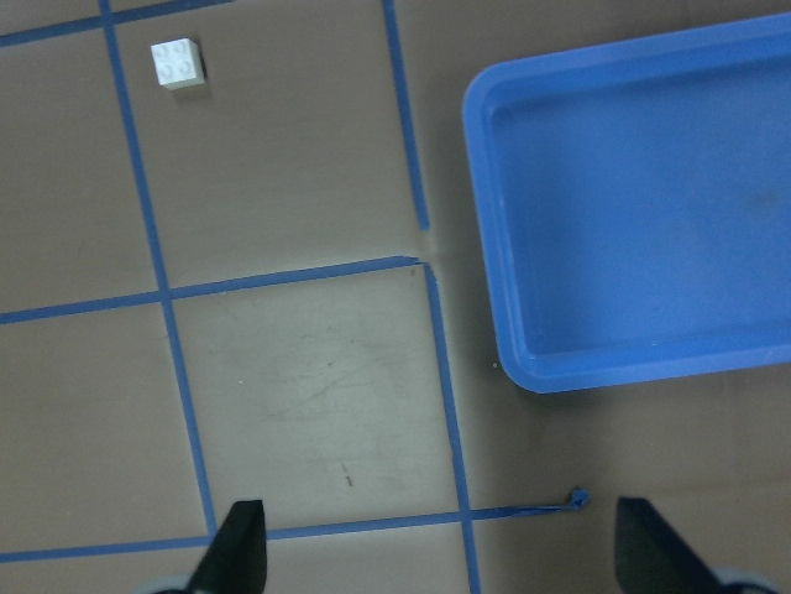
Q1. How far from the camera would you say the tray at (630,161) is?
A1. approximately 18.7 in

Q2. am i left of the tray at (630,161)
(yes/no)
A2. yes

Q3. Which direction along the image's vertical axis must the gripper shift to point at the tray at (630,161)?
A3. up

